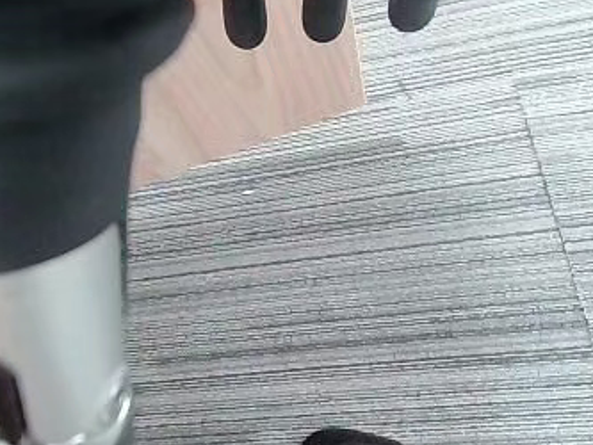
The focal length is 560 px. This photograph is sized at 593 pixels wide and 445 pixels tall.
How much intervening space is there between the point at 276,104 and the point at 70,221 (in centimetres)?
50.6

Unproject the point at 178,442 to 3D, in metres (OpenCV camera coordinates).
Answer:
(-0.115, 0.213, 0.550)

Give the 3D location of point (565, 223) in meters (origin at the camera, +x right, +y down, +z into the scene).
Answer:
(0.252, -0.001, 0.590)

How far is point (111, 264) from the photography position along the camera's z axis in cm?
6.9

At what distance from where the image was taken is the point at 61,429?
0.073 meters

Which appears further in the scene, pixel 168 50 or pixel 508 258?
pixel 508 258

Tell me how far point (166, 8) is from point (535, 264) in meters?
0.575

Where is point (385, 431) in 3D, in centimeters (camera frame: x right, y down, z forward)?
(7.7, 18.8, 54.2)

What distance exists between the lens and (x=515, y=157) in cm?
61.5

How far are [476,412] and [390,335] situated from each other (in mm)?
93

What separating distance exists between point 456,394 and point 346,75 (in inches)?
12.17

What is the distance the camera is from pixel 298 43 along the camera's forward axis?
473 mm

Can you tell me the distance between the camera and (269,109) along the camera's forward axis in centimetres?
55.6

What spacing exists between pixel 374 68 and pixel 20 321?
644mm

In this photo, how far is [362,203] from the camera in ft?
2.002

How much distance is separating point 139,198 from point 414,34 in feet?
1.223

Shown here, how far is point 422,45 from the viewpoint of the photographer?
0.671m

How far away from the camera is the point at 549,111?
630 mm

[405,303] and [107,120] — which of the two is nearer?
[107,120]

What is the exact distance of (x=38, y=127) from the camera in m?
0.052
